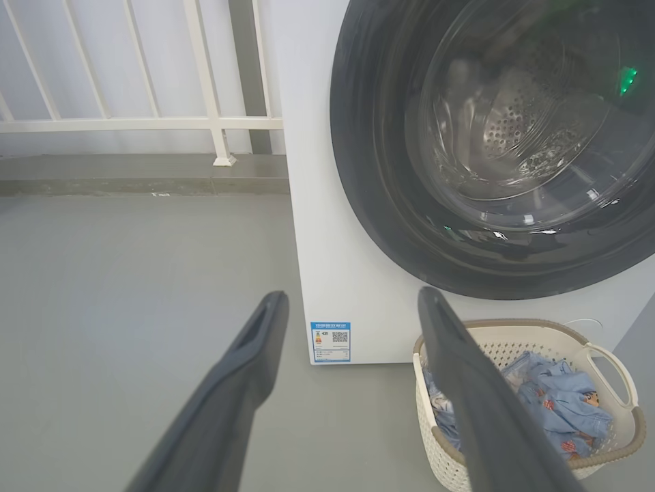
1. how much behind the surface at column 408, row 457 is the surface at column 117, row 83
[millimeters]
601 millimeters
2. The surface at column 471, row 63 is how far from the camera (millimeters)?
355 millimeters
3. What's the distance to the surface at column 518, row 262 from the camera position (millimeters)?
417 millimeters
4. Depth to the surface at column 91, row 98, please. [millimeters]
1112 millimeters
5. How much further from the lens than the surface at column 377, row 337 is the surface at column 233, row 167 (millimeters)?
640 millimeters
